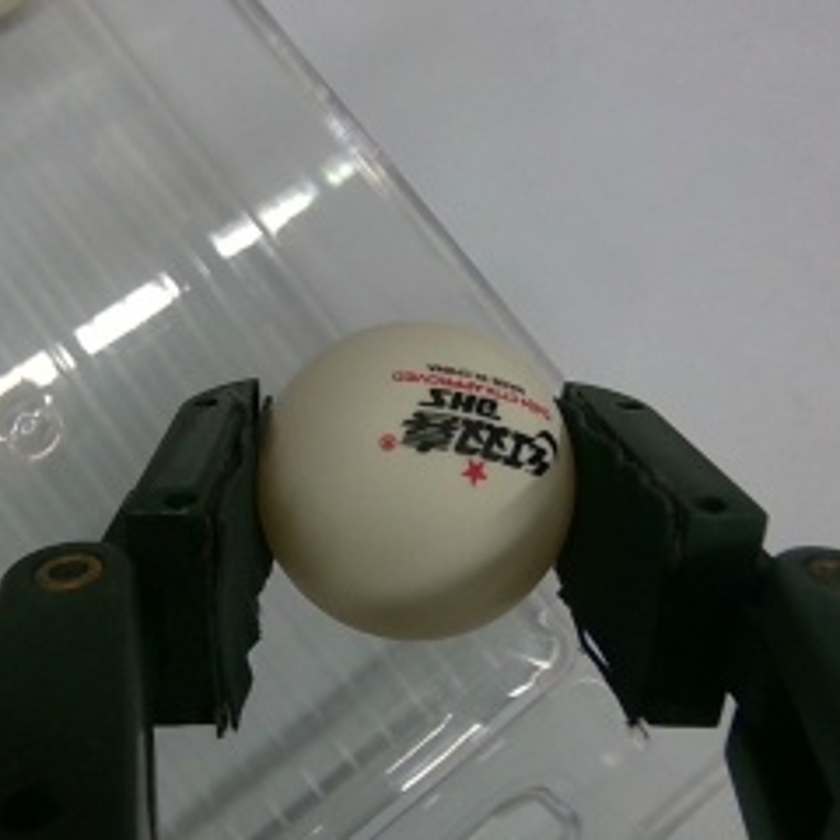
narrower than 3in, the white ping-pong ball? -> Yes.
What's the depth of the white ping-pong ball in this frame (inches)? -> It's about 3.4in away.
